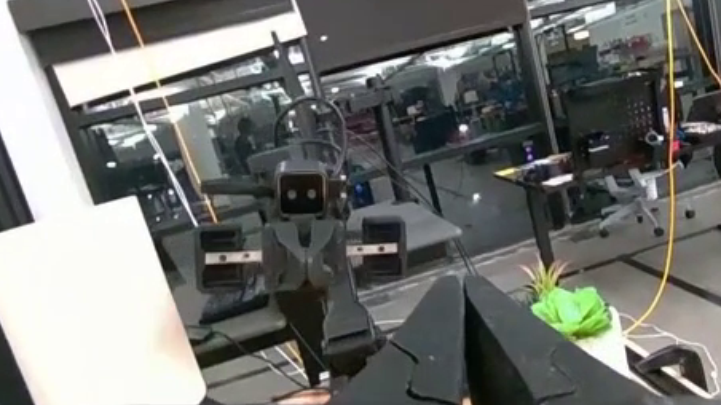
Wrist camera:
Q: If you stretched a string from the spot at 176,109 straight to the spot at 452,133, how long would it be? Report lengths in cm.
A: 188.0 centimeters
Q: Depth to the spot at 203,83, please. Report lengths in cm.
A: 353.5 centimeters
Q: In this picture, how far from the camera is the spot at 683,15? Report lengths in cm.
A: 382.3 centimeters
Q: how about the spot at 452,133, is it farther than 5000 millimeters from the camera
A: No
